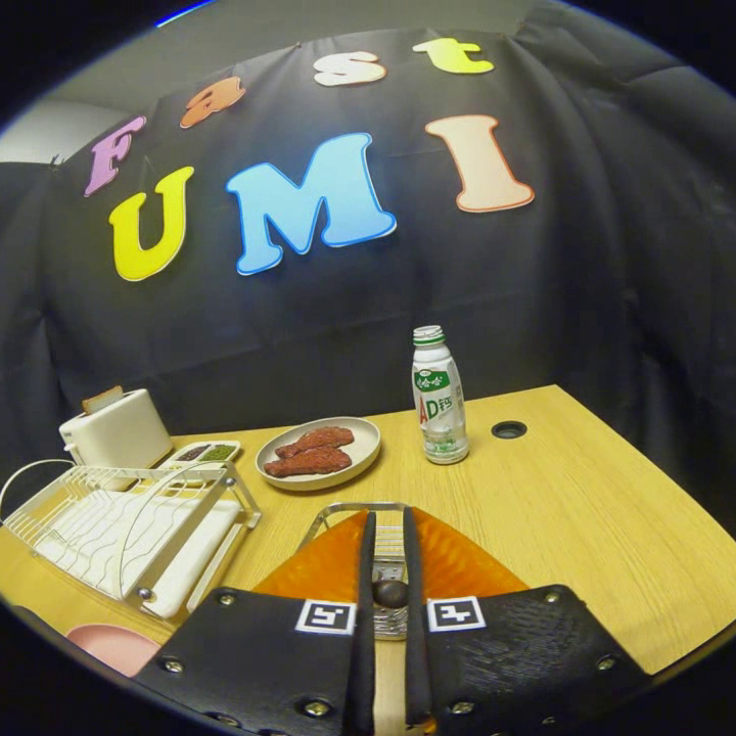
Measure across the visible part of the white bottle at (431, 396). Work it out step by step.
Real size ≈ 6.1 cm
Opposite edges: (413, 399), (462, 391)
Apparent size = √((462 - 413)² + (399 - 391)²) = 50 px
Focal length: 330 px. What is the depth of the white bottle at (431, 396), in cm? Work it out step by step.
Distance from the camera = focal length × real size / apparent size = 330 × 6.1 / 50 = 40.3 cm
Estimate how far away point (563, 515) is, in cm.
27.9
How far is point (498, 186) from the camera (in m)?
0.534
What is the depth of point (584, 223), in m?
0.541
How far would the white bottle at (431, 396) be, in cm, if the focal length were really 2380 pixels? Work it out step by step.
Distance from the camera = focal length × real size / apparent size = 2380 × 6.1 / 50 = 290.4 cm
